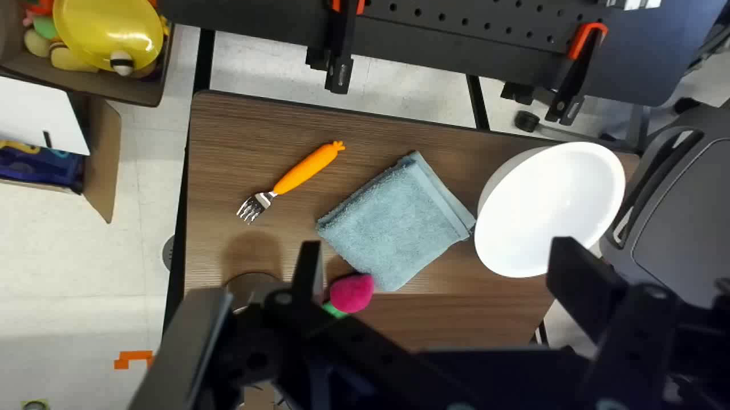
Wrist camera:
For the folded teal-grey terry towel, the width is 172 mm.
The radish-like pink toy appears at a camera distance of 597 mm.
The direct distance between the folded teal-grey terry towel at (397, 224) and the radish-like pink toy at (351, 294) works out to 123 mm.
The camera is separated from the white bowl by 611 mm.
